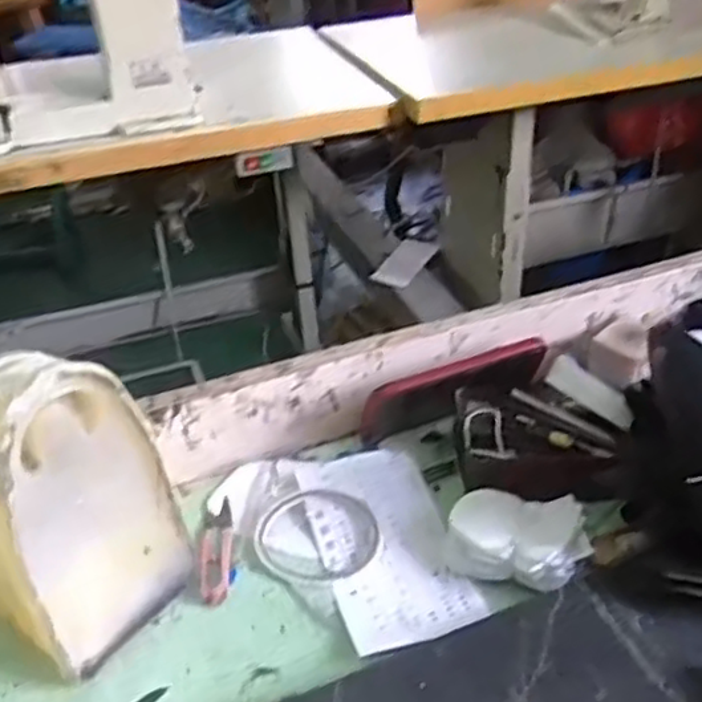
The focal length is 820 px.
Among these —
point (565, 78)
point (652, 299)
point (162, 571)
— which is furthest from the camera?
point (565, 78)

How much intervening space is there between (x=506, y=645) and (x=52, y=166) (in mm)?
1031

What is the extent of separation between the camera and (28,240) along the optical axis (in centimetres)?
254.3

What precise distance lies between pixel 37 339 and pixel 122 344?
17.9 cm

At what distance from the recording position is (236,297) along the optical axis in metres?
1.920

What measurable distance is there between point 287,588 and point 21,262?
7.334 ft

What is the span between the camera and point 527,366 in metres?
0.680

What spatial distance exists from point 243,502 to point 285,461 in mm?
51

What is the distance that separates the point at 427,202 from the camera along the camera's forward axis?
2630 millimetres

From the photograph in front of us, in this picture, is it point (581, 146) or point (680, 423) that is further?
point (581, 146)

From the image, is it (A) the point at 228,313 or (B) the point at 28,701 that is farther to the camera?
(A) the point at 228,313

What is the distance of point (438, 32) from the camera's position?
1.812 m

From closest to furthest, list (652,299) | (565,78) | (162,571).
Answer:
1. (162,571)
2. (652,299)
3. (565,78)

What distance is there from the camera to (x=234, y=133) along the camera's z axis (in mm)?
1320

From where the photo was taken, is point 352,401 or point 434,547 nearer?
point 434,547

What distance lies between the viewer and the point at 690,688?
0.461 metres

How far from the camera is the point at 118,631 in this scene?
53.5 centimetres

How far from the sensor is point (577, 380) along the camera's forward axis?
2.104ft

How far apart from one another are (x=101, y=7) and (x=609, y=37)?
3.004 feet

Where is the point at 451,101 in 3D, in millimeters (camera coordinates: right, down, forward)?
(164, -401, 1340)

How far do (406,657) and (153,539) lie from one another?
0.183 m

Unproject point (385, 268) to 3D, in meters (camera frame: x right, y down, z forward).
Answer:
(0.079, -0.185, 1.866)

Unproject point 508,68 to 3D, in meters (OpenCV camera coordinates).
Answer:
(0.341, -0.607, 1.787)
